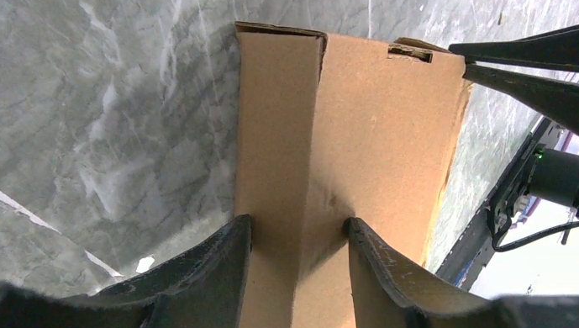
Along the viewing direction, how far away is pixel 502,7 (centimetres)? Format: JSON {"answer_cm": 28.1}
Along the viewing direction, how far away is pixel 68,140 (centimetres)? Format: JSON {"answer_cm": 11.7}
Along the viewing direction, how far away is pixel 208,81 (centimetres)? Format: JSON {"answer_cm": 14.1}
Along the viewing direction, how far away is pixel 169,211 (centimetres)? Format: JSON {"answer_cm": 14.6}
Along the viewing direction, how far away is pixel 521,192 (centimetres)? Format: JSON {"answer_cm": 42.8}
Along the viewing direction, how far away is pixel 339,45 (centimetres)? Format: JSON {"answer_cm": 11.0}
